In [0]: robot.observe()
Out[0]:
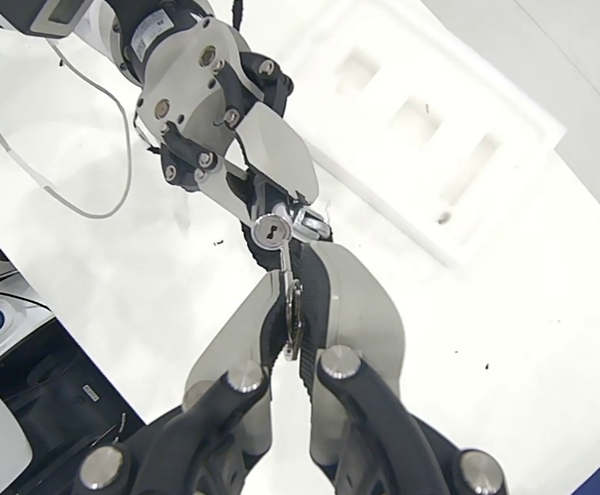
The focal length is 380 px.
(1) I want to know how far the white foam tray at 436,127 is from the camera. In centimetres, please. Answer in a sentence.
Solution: The white foam tray at 436,127 appears at a camera distance of 45.1 centimeters.
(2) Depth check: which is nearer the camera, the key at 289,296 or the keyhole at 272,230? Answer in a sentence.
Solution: Out of the key at 289,296 and the keyhole at 272,230, closest to the camera is the key.
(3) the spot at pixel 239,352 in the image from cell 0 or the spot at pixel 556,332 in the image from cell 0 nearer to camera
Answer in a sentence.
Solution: Between the spot at pixel 239,352 in the image from cell 0 and the spot at pixel 556,332 in the image from cell 0, the one more in the foreground is the spot at pixel 239,352 in the image from cell 0.
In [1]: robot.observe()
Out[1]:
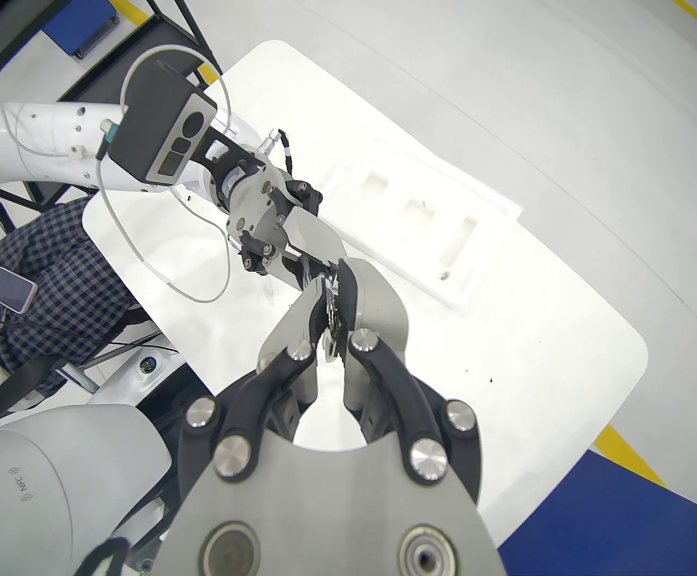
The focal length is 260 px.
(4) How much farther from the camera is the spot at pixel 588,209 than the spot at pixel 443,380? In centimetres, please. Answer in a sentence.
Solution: How much farther the spot at pixel 588,209 is than the spot at pixel 443,380 from the camera: 62.1 centimeters.
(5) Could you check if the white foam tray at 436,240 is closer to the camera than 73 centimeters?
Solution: Yes.
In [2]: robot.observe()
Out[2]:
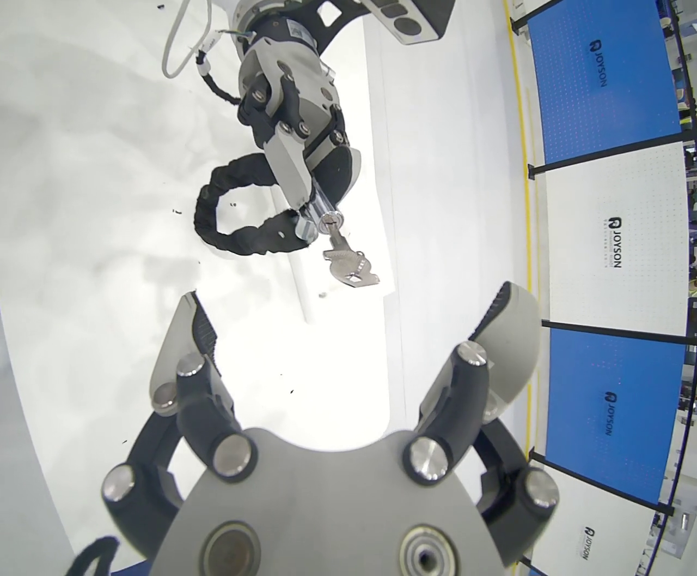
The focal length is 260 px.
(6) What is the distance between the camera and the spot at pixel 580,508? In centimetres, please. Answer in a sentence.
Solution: Seen from the camera, the spot at pixel 580,508 lies at a depth of 230.1 centimeters.
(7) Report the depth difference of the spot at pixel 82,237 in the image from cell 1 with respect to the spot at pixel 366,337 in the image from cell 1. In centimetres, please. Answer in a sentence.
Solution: From the camera, the spot at pixel 82,237 in the image from cell 1 is more distant than the spot at pixel 366,337 in the image from cell 1 by 52.2 centimeters.
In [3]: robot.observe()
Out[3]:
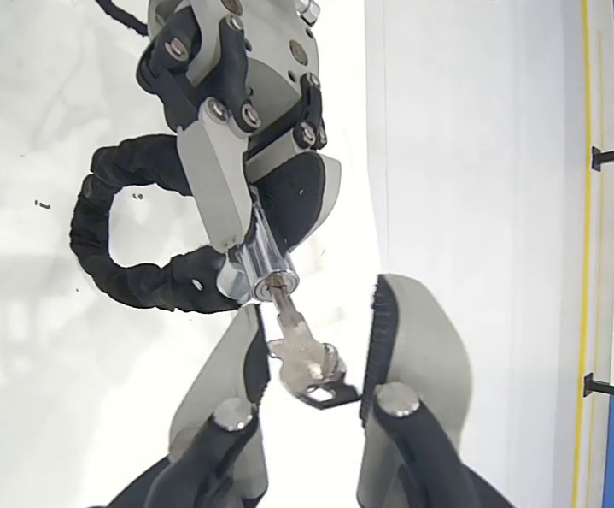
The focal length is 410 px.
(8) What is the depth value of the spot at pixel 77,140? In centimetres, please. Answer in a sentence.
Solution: In this image, the depth of the spot at pixel 77,140 is roughly 38.8 centimeters.
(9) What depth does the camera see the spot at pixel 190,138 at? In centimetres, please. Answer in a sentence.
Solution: The distance between the lens and the spot at pixel 190,138 is 16.8 centimeters.
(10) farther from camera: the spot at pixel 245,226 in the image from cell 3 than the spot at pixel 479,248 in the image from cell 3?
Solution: No.
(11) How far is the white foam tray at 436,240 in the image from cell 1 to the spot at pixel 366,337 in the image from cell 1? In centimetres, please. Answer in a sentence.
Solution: Going straight from the white foam tray at 436,240 in the image from cell 1 to the spot at pixel 366,337 in the image from cell 1 covers 39.6 centimeters.
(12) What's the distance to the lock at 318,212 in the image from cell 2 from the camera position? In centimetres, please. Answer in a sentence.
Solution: The lock at 318,212 in the image from cell 2 is at a depth of 17.5 centimeters.
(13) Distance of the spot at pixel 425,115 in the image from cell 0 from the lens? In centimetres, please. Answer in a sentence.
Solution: Measured from the camera, the spot at pixel 425,115 in the image from cell 0 is 45.2 centimeters away.
